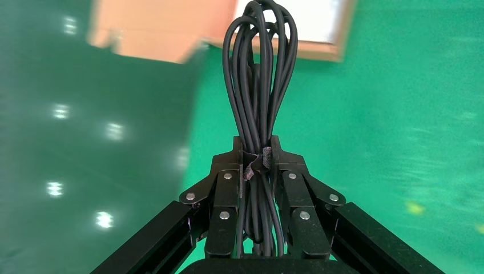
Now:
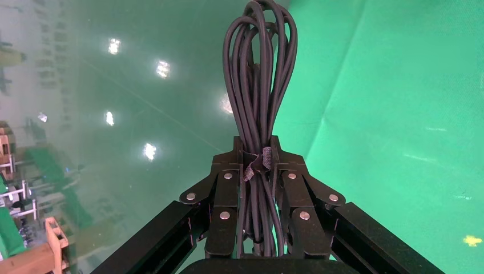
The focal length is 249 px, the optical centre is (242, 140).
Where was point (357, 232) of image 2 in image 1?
on the gripper
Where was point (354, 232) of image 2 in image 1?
on the gripper
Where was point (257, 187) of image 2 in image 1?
moved
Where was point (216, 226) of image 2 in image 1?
on the gripper
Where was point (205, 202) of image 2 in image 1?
on the gripper
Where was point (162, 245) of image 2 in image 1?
on the gripper
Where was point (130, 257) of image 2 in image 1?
on the gripper
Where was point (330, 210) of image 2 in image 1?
on the gripper
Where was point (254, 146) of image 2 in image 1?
on the gripper
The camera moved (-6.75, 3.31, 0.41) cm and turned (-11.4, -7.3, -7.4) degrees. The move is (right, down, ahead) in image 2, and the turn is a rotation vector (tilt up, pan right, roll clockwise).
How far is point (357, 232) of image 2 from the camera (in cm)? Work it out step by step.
Match in image 1: it moves with the camera, so can't triangulate
Depth by eye: about 9.1 cm
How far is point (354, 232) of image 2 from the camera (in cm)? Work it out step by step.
Match in image 1: it moves with the camera, so can't triangulate
Depth by eye: about 9.2 cm
